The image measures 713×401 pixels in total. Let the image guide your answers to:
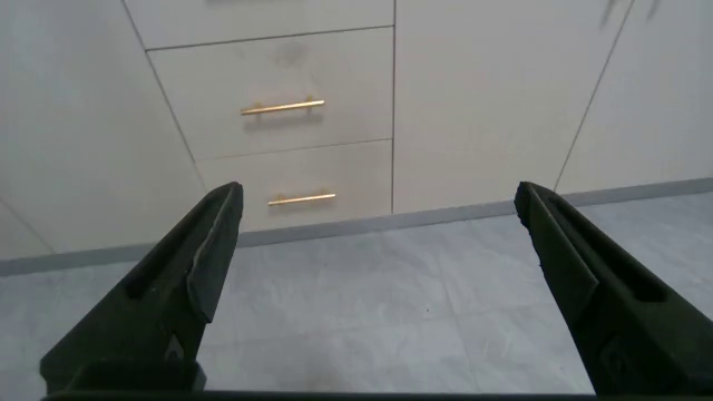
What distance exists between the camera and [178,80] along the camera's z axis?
2.029ft

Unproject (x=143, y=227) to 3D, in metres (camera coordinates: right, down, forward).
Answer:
(-0.503, 0.065, 0.865)

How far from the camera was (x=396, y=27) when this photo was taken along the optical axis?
601 millimetres

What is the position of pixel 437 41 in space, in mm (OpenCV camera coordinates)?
(145, -277, 626)

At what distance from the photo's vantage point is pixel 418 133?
75.8 cm

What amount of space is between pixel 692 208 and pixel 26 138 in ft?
5.270

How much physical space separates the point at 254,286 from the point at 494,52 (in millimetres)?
757

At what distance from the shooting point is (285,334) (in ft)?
2.736

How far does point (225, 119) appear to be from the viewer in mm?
680

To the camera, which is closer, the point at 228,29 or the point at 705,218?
the point at 228,29

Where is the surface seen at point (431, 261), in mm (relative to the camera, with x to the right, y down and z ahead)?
(201, 155, 933)

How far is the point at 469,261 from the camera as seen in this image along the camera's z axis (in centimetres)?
92.5

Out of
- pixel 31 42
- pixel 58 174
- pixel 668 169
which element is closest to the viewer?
pixel 31 42

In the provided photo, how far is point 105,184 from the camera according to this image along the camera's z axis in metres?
0.758

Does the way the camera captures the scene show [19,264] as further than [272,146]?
Yes

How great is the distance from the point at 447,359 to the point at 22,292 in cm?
113.2

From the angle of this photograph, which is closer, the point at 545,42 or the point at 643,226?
the point at 545,42

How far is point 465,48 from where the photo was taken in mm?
643

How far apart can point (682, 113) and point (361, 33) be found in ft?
2.559

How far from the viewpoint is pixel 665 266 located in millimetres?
900

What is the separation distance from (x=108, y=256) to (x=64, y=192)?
1.023 ft

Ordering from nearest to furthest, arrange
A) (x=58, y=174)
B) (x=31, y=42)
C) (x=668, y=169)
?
(x=31, y=42) < (x=58, y=174) < (x=668, y=169)

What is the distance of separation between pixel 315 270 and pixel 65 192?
579mm
